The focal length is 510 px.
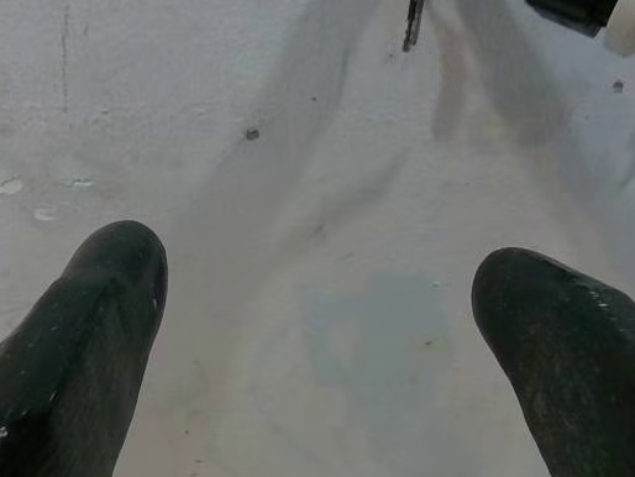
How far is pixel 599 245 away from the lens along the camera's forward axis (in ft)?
1.38

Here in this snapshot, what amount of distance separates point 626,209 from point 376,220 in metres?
0.21

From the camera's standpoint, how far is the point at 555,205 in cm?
39.2

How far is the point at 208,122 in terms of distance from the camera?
311mm

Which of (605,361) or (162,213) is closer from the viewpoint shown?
(605,361)

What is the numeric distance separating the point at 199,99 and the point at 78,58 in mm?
71

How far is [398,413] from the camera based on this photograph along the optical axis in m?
0.48

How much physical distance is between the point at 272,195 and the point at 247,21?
113mm

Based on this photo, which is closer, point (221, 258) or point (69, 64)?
point (69, 64)

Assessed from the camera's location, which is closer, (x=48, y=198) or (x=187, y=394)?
(x=48, y=198)

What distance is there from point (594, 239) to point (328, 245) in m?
0.22

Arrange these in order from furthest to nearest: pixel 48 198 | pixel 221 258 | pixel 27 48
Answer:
pixel 221 258
pixel 48 198
pixel 27 48

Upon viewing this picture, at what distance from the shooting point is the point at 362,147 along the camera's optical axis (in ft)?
1.11

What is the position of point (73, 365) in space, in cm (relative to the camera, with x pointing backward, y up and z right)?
(-6.1, -1.6, -3.0)

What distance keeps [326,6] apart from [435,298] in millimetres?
241

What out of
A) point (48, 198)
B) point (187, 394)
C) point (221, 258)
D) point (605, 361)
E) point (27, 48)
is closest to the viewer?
point (605, 361)

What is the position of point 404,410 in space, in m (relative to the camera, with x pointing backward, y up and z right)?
(-0.476, -0.162, 0.082)

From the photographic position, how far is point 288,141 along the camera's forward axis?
0.33 meters

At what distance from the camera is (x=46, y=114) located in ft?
0.95

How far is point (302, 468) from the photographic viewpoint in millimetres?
492

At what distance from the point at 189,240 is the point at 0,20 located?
0.558 ft

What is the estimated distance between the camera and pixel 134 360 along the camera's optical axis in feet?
0.26

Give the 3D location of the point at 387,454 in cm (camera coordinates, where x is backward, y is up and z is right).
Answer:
(-50.3, -21.4, 6.9)
